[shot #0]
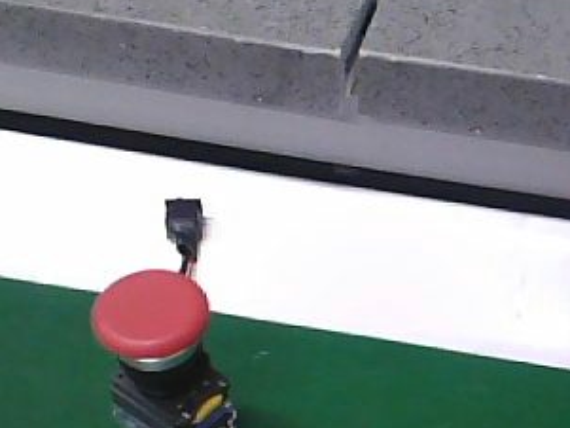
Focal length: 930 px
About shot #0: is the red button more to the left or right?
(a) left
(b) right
(a) left
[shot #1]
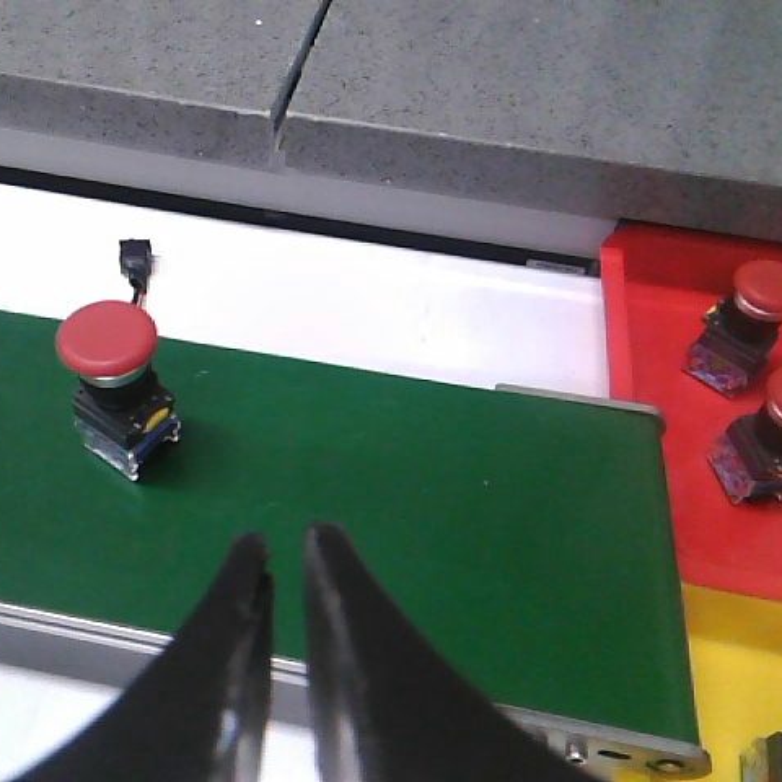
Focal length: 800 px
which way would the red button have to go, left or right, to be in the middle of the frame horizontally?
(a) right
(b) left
(a) right
